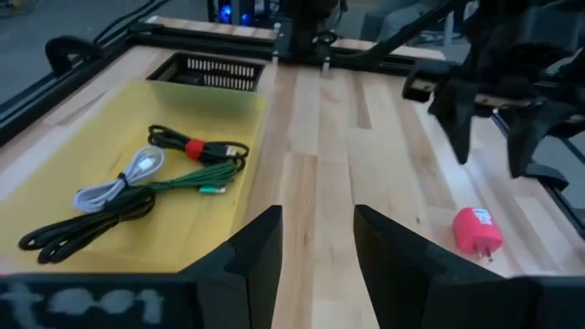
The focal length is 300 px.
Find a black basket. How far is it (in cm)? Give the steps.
Location: (189, 68)
Edge pixels: (162, 65), (259, 77)
Span in the image = sqrt((259 - 162)**2 + (77 - 65)**2) = 98 px
True span ~ 14.8 cm
Depth = focal length * true span / span in the image = 300 * 14.8 / 98 = 45.3 cm
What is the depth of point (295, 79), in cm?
58.3
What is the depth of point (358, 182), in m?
0.39
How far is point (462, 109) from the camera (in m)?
0.29
